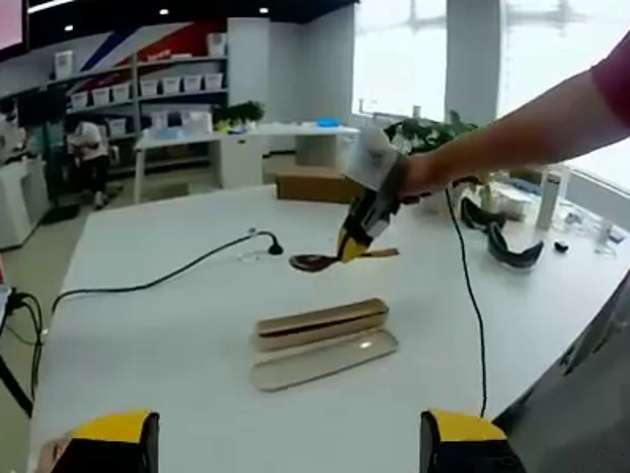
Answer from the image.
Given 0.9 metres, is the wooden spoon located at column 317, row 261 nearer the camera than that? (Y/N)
Y
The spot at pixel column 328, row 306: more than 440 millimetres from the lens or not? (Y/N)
Y
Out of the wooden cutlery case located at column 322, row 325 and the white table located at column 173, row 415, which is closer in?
the white table
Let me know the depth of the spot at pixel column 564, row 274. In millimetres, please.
approximately 763 millimetres
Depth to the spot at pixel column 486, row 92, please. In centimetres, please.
approximately 252.7 centimetres
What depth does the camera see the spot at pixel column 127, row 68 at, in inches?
approximately 184.4 inches
